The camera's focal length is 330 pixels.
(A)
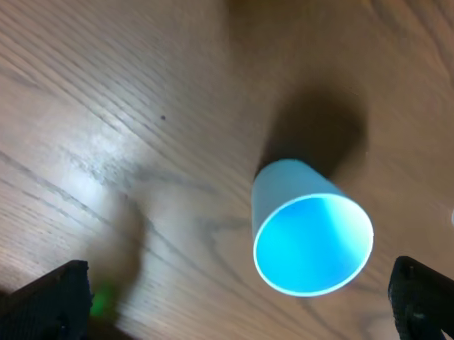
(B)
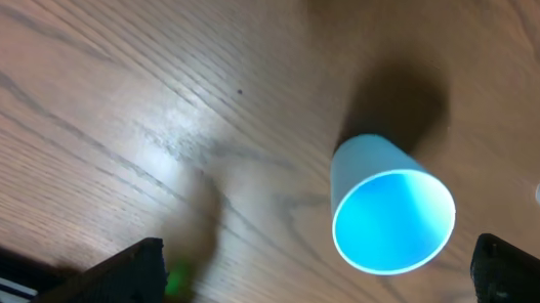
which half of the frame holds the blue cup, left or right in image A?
right
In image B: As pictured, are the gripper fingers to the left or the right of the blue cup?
left
